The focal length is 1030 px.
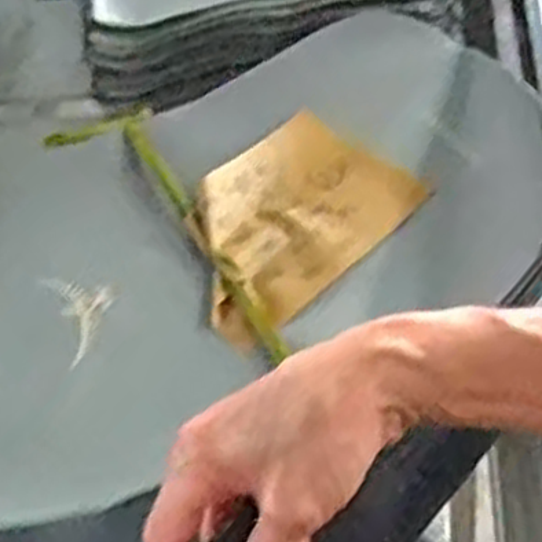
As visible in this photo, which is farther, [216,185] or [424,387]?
[216,185]

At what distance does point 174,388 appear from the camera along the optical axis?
26.74 inches

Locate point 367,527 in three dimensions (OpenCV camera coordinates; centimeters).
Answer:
(4.5, 11.9, 48.2)

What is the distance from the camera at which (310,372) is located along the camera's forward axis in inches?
15.72

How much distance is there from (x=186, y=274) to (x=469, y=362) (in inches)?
14.08

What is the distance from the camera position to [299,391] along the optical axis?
397mm

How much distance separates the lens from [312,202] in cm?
75.2

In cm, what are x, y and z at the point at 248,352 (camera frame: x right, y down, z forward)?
(-1.5, 5.4, 67.9)

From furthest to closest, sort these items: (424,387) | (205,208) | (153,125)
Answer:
(153,125), (205,208), (424,387)

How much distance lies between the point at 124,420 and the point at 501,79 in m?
0.354

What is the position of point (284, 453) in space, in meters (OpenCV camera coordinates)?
(0.005, 0.069, 0.391)

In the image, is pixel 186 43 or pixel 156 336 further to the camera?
pixel 186 43

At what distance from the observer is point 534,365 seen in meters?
0.387

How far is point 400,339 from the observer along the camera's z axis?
0.389 meters

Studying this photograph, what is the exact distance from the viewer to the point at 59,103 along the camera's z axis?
91.5 cm

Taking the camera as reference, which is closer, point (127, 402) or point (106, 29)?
point (127, 402)

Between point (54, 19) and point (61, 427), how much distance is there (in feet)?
1.507

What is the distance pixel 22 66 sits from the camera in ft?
3.134

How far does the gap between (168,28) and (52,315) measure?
277mm

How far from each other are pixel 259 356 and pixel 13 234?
216 mm

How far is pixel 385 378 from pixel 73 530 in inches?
9.57

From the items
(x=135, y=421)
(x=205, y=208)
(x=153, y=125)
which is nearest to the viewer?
(x=135, y=421)

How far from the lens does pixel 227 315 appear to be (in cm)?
69.7
